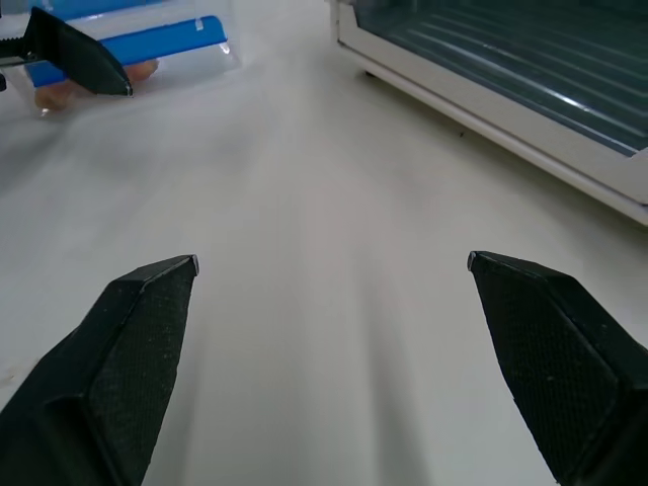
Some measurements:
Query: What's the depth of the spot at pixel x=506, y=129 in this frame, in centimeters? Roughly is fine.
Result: About 22 centimeters.
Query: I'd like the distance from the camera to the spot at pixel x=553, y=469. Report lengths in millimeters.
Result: About 69 millimeters.
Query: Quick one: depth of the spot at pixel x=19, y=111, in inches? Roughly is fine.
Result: About 13 inches.
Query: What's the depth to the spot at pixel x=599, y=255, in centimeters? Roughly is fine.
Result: About 19 centimeters.
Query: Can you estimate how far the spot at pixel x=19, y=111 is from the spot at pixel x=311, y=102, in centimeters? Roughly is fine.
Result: About 25 centimeters.
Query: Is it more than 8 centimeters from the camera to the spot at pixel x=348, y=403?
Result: Yes.
